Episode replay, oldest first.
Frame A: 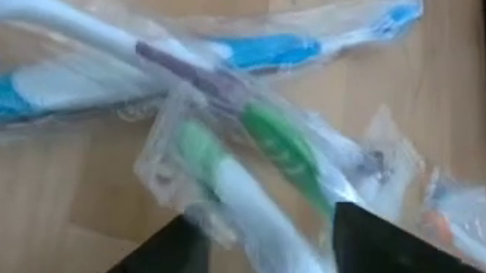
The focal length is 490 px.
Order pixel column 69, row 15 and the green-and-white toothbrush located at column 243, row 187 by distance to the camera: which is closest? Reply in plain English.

Pixel column 69, row 15, it seems.

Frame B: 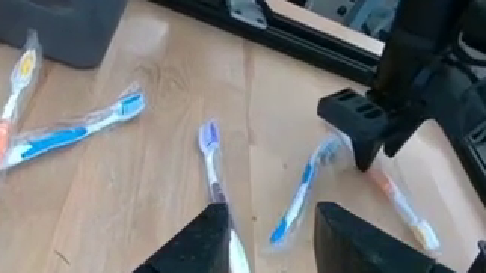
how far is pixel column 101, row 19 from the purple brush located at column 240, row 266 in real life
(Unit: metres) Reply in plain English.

Estimated: 0.232 meters.

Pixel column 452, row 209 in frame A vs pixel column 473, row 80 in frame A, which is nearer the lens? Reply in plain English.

Pixel column 452, row 209 in frame A, I think.

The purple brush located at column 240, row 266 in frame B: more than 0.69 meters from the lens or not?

No

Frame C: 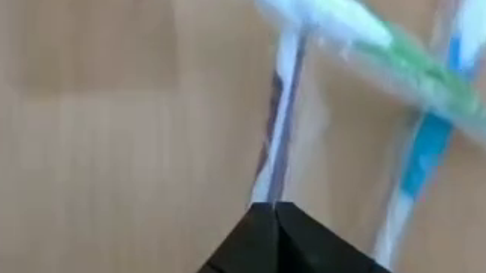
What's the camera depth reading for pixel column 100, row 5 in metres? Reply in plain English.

I'd say 0.150 meters.

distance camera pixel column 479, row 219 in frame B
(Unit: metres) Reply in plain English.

That's 0.543 meters.

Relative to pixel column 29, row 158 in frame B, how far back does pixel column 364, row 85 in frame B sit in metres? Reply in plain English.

Around 0.345 meters deeper.

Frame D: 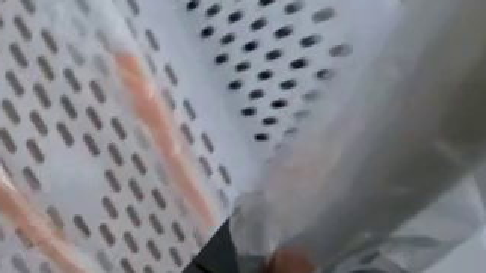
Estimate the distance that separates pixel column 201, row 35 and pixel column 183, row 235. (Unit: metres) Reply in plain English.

Roughly 0.073 meters in a straight line.

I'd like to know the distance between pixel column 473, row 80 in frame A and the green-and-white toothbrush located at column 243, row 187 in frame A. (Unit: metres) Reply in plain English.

0.245 meters or so.

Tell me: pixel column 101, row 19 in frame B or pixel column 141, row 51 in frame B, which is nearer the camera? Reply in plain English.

Pixel column 101, row 19 in frame B, I think.

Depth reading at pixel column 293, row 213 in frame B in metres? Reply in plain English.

Somewhere near 0.410 meters.

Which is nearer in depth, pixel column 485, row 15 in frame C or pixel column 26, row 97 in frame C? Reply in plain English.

Pixel column 26, row 97 in frame C is closest.

